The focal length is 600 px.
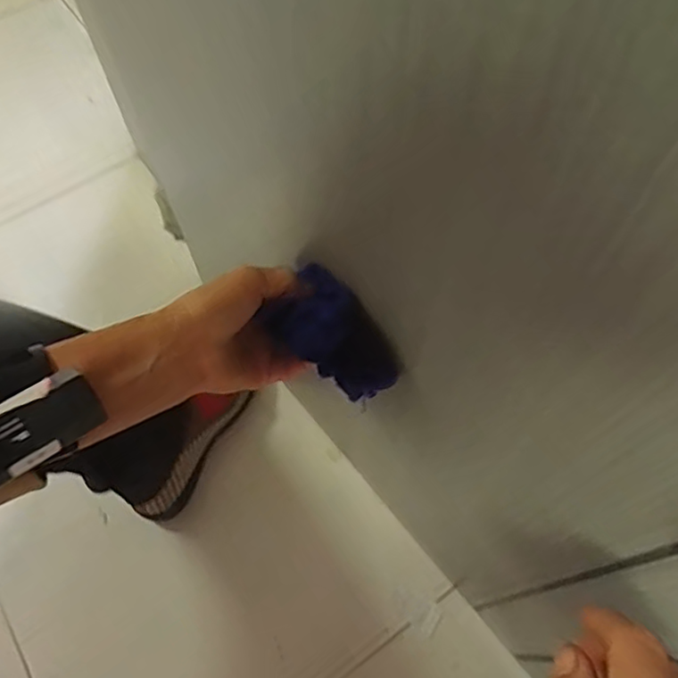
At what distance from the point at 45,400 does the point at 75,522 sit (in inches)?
19.31

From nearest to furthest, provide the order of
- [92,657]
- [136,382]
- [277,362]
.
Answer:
[136,382] < [277,362] < [92,657]

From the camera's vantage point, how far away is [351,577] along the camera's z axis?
66.7 cm

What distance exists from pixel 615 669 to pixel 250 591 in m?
0.507

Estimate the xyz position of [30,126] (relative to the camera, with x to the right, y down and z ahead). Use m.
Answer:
(-0.533, -0.367, 1.023)

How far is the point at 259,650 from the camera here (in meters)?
0.639

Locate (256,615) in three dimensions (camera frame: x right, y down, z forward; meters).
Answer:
(-0.090, 0.302, 0.656)

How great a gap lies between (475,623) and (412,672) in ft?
0.272

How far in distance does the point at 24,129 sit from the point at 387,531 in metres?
0.898

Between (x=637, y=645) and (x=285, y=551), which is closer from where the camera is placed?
(x=637, y=645)

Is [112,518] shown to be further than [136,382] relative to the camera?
Yes

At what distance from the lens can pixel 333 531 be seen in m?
0.690

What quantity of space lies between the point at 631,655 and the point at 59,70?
4.140 feet

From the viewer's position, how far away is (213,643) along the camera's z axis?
2.124 feet

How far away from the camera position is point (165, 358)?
34.8 centimetres

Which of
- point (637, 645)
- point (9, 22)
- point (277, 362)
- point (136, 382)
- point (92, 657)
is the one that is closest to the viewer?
point (637, 645)

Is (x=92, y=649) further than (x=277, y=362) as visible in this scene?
Yes

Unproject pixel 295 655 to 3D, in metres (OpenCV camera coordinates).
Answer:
(-0.046, 0.334, 0.635)

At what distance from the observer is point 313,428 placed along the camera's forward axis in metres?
0.740

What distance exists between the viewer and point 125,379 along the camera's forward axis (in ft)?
1.104

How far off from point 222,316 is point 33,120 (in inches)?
35.01

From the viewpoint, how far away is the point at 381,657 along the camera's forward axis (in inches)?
25.05

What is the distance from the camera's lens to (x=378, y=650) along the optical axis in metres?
0.638
